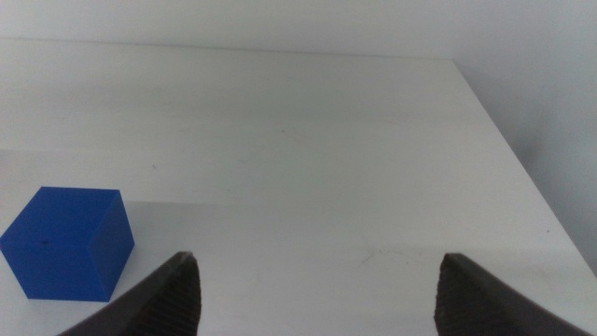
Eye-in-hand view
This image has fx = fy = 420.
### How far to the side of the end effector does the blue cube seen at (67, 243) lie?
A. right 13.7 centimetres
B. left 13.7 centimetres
B

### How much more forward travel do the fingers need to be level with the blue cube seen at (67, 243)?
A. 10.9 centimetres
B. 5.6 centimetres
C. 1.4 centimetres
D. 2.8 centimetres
A

